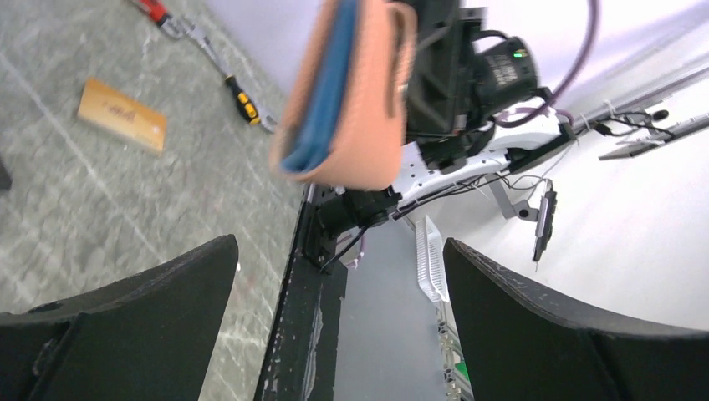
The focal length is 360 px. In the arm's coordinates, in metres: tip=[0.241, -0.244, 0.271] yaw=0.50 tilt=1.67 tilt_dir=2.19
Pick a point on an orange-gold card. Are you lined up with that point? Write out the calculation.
Orange-gold card: pixel (109, 109)
Where the gripper would land if lowered straight down: (61, 390)
Error right in the image ~ -0.105 m (as if seen from straight overhead; perspective puts the point's pixel right of the landing spot)
Error up in the image ~ 0.246 m
Image right, in the arm's axes = (cos(yaw), sin(yaw)) = (cos(0.50), sin(0.50)) = (0.878, 0.479)
Image up, in the arm's axes = (-sin(yaw), cos(yaw)) = (-0.479, 0.878)
Move = error right * image right + error up * image up = -0.105 * (0.878, 0.479) + 0.246 * (-0.479, 0.878) = (-0.210, 0.166) m
Target = tip + move = (0.241, -0.244) + (-0.210, 0.166) = (0.031, -0.078) m
Length of the move = sqrt((-0.210)**2 + 0.166**2) = 0.268 m
Lined up (within 0.02 m)? 0.268 >= 0.02, so no
